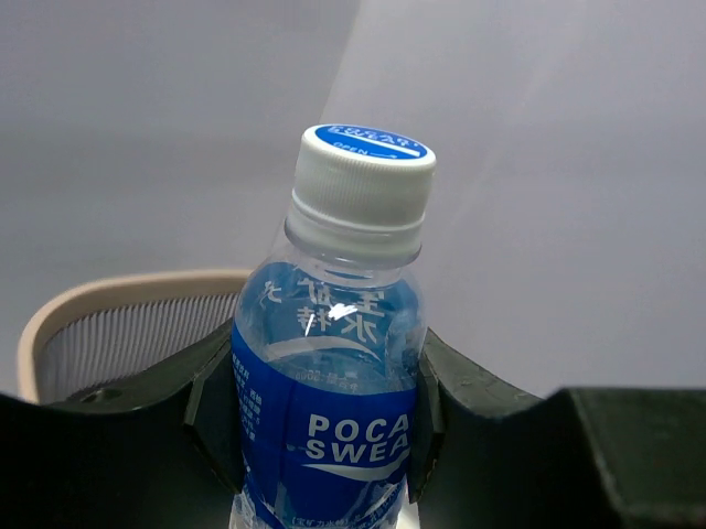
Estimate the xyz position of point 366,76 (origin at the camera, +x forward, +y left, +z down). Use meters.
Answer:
(0.568, -0.029, -0.253)

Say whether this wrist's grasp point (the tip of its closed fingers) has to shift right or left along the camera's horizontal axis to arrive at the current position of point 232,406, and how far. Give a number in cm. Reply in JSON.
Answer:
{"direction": "left", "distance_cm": 2.1}

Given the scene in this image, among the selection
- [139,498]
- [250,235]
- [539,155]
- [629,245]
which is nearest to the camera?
[139,498]

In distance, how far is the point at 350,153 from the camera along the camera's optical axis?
0.267 ft

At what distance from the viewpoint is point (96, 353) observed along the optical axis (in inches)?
13.78

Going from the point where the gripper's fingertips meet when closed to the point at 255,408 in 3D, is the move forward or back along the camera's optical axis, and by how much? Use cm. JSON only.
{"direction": "back", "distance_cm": 5.5}

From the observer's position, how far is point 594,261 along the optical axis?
0.454 meters

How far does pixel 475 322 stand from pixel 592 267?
151mm

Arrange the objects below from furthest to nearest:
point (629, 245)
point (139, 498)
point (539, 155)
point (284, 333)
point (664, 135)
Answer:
point (539, 155)
point (629, 245)
point (664, 135)
point (284, 333)
point (139, 498)

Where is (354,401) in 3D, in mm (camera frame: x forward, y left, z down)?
(86, -2, 27)

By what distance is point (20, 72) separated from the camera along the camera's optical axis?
33.1 cm

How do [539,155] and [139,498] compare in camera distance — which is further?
[539,155]

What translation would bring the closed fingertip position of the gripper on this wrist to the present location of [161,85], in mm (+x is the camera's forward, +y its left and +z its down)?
(271, 174, -196)

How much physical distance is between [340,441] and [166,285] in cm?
31.5

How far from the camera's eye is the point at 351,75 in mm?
581

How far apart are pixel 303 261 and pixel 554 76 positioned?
1.521ft

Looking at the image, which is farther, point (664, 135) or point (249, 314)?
point (664, 135)

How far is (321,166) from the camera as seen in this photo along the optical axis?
0.083m

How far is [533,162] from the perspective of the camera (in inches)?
18.64

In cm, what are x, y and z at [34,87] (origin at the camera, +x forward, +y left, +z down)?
(34.1, 24.7, -14.4)

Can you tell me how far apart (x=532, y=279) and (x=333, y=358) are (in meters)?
0.466

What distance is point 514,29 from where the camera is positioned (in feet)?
1.515

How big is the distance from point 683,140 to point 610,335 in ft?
0.662

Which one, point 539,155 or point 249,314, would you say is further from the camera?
point 539,155

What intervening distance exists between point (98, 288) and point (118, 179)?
157mm

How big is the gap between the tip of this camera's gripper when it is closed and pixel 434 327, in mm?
454

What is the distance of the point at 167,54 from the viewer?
1.341ft
